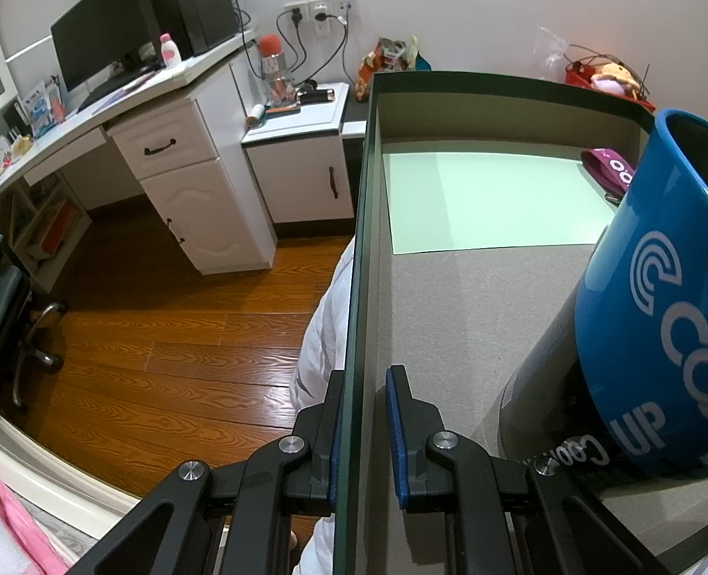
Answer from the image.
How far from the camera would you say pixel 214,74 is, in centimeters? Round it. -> 71 centimeters
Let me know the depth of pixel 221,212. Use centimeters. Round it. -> 94 centimeters
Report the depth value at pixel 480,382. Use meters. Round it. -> 0.13 meters
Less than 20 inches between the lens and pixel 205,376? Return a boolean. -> false
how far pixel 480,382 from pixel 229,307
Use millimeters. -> 1067 millimeters
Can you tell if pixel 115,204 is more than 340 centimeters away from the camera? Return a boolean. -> false
